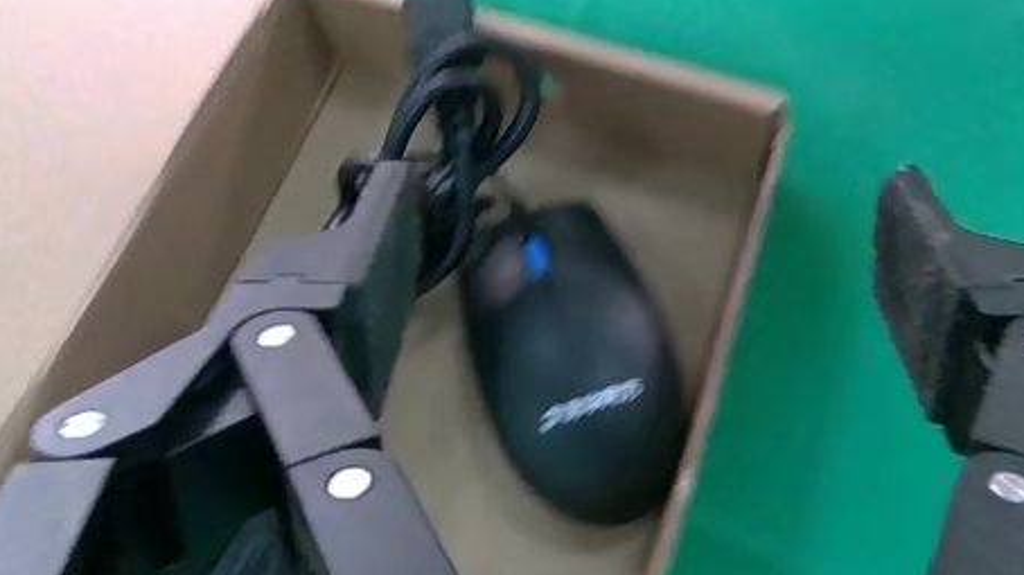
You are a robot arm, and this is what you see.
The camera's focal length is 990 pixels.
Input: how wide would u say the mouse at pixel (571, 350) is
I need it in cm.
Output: 6.2
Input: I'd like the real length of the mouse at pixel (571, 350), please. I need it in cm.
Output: 10.6
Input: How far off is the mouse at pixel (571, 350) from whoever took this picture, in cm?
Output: 29.6
